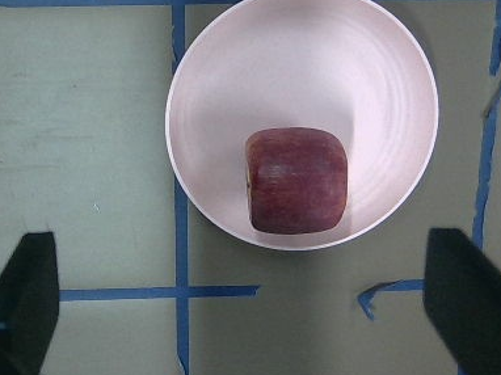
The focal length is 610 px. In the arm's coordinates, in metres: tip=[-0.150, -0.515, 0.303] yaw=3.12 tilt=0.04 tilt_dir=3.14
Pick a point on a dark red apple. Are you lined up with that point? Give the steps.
Dark red apple: at (297, 165)
Going straight down, the gripper lands at: (202, 68)
Gap right in the picture ≈ 0.058 m
Gap up in the picture ≈ -0.054 m
Picture right, in the arm's axes = (cos(yaw), sin(yaw)) = (cos(3.12), sin(3.12)) = (-1.000, 0.022)
Picture up, in the arm's axes = (-sin(yaw), cos(yaw)) = (-0.022, -1.000)
Move = gap right · picture right + gap up · picture up = 0.058 · (-1.000, 0.022) + (-0.054) · (-0.022, -1.000) = (-0.057, 0.055) m
New position = tip + move = (-0.150, -0.515) + (-0.057, 0.055) = (-0.207, -0.460) m
Distance to move = √((-0.057)² + 0.055²) = 0.079 m
Lined up (within 0.02 m)? 0.079 ≥ 0.02, so no
